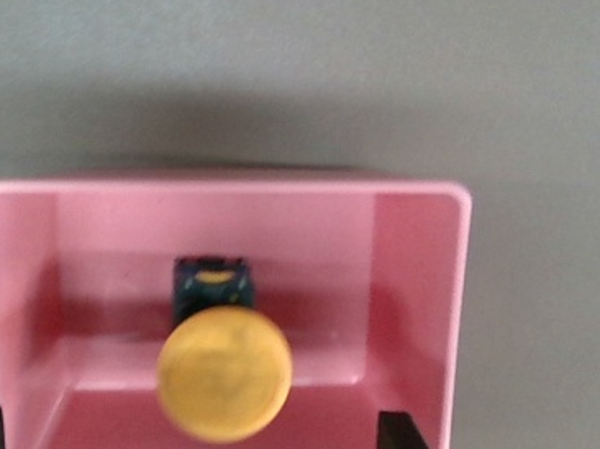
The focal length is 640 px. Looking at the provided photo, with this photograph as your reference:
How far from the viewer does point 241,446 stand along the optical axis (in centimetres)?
23.8

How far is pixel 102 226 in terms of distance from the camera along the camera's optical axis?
24.4cm

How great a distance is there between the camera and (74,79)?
0.232 meters

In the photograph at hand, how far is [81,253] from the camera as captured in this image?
0.804 feet

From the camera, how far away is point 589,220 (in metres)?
0.284

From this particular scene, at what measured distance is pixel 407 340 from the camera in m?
0.237

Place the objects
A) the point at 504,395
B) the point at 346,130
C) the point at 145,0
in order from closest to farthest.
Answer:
the point at 145,0 → the point at 346,130 → the point at 504,395

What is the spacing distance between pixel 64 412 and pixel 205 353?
9.9cm

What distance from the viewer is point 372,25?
0.247 m

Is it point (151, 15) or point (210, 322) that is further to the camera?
point (151, 15)

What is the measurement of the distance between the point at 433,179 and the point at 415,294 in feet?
0.191

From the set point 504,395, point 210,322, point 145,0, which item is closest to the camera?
point 210,322

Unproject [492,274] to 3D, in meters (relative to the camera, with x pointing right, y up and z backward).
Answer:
(0.082, -0.021, -0.282)

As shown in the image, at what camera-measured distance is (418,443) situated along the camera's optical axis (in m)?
0.135

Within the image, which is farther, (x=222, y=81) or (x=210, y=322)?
(x=222, y=81)

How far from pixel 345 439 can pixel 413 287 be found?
0.219ft

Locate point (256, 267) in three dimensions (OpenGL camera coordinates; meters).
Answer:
(-0.018, -0.018, -0.260)

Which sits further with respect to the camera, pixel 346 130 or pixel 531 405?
pixel 531 405

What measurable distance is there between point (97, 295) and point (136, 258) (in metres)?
0.022

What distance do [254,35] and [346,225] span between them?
0.084m

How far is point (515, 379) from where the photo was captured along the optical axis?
0.971 feet

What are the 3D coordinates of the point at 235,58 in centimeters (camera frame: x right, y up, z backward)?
(-2.5, 6.4, -24.1)

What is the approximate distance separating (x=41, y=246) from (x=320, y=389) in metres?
0.131
